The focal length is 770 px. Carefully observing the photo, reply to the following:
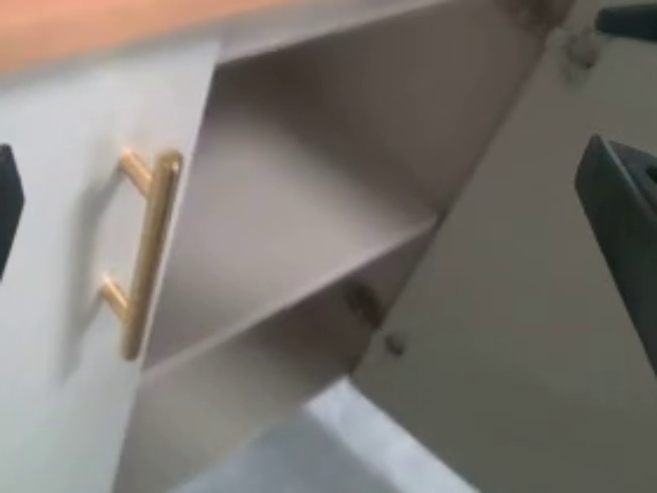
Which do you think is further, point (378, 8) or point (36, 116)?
point (378, 8)

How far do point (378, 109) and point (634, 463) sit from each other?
0.41m

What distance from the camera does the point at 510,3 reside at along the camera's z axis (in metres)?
0.61

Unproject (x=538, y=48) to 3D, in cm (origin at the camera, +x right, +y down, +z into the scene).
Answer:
(16.4, -15.6, 61.3)

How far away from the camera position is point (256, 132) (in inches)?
29.74

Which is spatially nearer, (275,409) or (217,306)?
(217,306)

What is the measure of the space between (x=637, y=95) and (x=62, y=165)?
1.516 feet

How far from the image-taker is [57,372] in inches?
15.90

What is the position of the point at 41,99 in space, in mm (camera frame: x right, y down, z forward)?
(-91, -47, 236)

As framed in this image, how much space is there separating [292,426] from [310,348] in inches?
4.88

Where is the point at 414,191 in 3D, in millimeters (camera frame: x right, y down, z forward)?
(83, -55, 760)

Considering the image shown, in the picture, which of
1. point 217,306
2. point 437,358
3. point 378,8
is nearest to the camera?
point 378,8

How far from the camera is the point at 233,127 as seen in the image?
75.2cm

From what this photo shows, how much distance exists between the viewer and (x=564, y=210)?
670 millimetres

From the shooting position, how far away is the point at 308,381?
0.91 metres

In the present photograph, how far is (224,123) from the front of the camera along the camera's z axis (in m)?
0.75

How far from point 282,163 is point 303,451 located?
0.41 m

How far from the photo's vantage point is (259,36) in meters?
0.31

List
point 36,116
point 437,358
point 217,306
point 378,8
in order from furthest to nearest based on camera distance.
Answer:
point 437,358 > point 217,306 > point 378,8 > point 36,116

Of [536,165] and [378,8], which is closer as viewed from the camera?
[378,8]

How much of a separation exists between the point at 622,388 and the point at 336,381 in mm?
322

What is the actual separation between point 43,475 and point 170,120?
0.30 metres

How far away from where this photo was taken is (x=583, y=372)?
741mm
